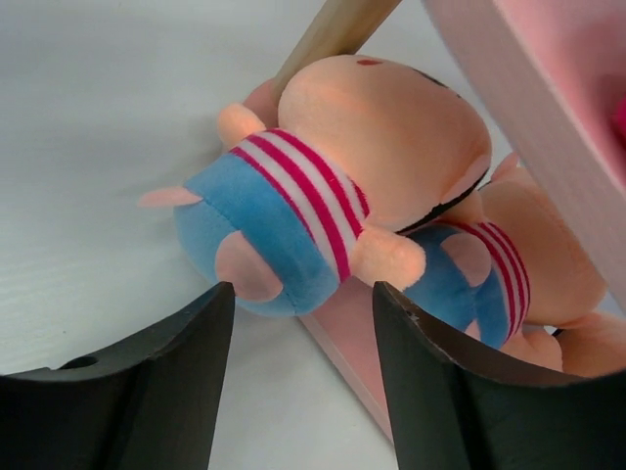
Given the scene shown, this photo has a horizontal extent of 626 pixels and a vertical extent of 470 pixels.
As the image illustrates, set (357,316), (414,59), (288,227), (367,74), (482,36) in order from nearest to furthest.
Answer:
(482,36) → (288,227) → (367,74) → (357,316) → (414,59)

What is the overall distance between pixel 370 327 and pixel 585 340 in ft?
0.465

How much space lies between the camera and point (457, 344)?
0.087 meters

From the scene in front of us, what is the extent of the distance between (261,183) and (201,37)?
17.9cm

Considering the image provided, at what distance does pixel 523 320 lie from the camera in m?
0.247

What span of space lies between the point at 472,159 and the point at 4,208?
0.230 m

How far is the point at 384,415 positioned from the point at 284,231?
15.1cm

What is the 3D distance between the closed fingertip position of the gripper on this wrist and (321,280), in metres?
0.019

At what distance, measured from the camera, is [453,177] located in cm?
18.0

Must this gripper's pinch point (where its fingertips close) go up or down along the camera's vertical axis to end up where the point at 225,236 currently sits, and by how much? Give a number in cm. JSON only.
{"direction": "up", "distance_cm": 2.1}

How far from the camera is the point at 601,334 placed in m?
0.247

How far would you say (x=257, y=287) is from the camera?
0.160m

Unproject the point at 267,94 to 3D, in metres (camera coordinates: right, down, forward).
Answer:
(-0.031, -0.099, 0.262)

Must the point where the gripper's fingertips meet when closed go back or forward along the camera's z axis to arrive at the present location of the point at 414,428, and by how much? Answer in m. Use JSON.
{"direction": "back", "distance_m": 0.053}

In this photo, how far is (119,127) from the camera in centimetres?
22.8

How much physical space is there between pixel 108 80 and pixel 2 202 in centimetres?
9.5

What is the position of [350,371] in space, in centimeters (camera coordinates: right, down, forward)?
(2.3, 8.2, 23.4)

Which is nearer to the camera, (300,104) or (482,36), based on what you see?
(482,36)

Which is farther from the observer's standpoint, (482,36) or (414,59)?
(414,59)

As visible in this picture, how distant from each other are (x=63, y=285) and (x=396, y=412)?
0.560 feet

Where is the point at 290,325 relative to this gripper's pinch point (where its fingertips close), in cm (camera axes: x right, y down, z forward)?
(-1.1, 3.6, 9.6)

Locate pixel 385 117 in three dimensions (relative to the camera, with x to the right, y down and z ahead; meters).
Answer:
(0.033, -0.054, 0.173)

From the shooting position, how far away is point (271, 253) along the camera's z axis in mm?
158

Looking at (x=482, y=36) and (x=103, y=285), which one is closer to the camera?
(x=482, y=36)

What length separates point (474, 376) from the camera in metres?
0.064

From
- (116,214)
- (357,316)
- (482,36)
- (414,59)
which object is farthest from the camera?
(414,59)

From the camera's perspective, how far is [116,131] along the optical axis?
0.744 ft
